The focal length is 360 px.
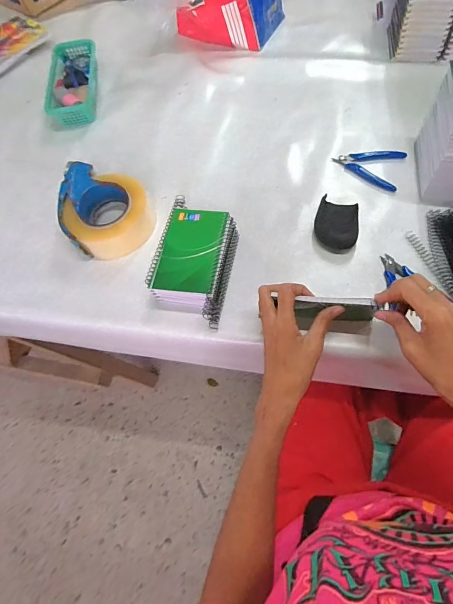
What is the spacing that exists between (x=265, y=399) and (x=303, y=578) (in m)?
0.154

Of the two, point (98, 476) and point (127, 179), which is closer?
point (127, 179)

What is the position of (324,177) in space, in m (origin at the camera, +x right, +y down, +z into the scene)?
(0.164, -0.209, 0.552)

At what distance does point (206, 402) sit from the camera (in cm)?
119.0

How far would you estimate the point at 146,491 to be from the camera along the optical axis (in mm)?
1143

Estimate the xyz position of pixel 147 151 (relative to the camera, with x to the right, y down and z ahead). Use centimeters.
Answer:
(-13.6, -27.0, 62.0)

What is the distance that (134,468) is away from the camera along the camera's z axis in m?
1.166

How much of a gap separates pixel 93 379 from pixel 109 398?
0.164 m

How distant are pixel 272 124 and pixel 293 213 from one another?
0.215m

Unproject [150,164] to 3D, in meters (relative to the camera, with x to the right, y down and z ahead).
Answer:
(-0.130, -0.243, 0.612)

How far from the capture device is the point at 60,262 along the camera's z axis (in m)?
0.551

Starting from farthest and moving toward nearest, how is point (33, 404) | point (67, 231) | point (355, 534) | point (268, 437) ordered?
point (33, 404) > point (67, 231) > point (268, 437) > point (355, 534)

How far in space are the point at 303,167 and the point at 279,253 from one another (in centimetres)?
16.6

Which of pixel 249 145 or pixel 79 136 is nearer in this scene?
pixel 249 145

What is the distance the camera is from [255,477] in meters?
0.388

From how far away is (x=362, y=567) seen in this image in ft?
0.894

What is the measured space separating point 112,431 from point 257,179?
37.70 inches

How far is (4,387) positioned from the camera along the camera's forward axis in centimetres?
124.5

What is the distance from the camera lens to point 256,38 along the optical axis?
0.693m

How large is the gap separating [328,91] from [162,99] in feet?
1.071

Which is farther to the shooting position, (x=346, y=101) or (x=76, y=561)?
(x=76, y=561)

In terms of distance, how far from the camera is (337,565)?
0.915 feet

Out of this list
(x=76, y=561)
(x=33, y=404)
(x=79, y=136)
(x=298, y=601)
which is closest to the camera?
(x=298, y=601)
